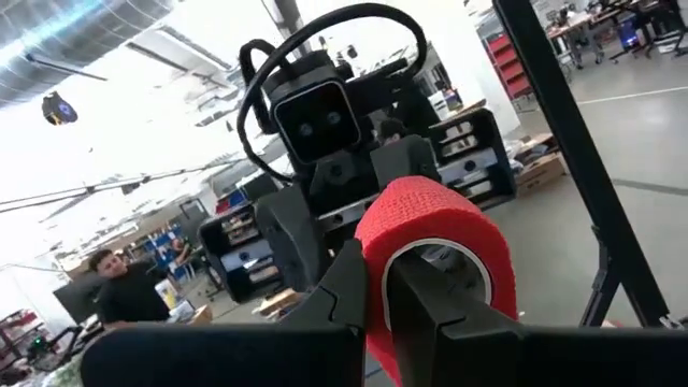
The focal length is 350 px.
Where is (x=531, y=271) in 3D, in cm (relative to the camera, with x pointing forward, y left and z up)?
(233.6, -125.2, -50.8)

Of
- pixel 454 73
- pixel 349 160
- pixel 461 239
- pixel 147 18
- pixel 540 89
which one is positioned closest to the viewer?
pixel 461 239

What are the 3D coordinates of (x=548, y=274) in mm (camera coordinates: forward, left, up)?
(2213, -1298, -502)

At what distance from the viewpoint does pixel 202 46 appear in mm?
3294

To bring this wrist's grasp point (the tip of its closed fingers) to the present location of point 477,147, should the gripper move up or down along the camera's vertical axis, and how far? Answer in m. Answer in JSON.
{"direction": "up", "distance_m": 0.046}

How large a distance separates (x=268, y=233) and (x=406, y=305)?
0.127 meters

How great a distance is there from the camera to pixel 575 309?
1.856 metres

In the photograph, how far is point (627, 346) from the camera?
0.034 m

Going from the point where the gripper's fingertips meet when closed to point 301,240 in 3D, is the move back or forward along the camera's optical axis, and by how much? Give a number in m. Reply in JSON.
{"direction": "forward", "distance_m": 0.068}

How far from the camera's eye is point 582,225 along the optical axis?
2.494 meters

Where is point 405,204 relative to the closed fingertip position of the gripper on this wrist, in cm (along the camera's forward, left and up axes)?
(-1.1, -0.7, 1.7)

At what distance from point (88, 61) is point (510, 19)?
2730 mm

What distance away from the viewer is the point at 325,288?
2.83 inches

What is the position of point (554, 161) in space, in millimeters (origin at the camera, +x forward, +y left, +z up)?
(3176, -1911, 317)

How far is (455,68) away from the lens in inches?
177.25

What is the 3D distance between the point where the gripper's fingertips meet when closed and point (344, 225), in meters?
0.092

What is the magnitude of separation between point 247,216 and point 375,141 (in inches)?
3.48

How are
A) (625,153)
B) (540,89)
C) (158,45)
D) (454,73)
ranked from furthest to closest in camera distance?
(454,73)
(158,45)
(625,153)
(540,89)

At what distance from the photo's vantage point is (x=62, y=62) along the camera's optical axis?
2167 mm

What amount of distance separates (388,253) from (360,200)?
0.110m

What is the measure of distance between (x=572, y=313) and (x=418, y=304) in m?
2.221

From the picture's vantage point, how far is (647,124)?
10.704 feet

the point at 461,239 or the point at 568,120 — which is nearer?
the point at 461,239

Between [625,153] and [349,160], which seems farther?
[625,153]

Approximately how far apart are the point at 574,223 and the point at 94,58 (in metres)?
3.558

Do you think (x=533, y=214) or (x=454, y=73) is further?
(x=454, y=73)

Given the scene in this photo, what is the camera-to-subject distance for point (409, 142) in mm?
178
